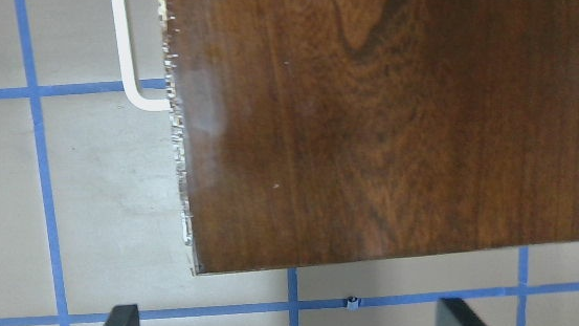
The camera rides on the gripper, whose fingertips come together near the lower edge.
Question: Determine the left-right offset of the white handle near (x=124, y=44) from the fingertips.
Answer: left by 3.6 in

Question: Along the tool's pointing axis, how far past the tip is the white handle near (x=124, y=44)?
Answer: approx. 6.5 in

